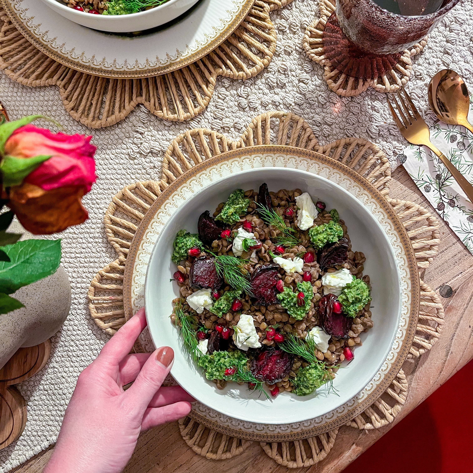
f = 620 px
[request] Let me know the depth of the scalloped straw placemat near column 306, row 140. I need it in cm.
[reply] About 60.5 cm
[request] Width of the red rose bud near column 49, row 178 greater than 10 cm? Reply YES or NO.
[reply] NO
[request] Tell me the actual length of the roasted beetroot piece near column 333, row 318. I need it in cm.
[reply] About 4.2 cm
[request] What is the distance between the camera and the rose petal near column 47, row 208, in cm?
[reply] About 33.6 cm
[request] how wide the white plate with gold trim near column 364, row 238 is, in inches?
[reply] About 10.8 in
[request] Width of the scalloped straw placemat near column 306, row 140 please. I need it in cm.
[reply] About 32.9 cm
